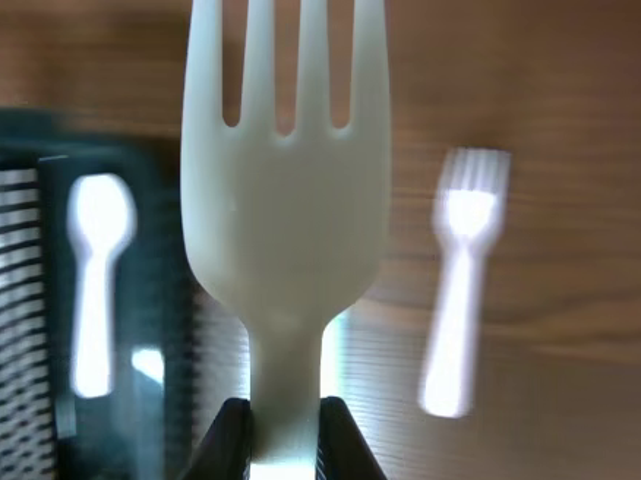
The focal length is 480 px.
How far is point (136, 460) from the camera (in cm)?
34.8
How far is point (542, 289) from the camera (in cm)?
26.4
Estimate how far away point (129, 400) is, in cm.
33.7
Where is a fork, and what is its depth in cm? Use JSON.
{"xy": [471, 185], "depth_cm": 25.8}
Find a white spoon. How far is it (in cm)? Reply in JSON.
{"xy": [101, 207], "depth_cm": 30.1}
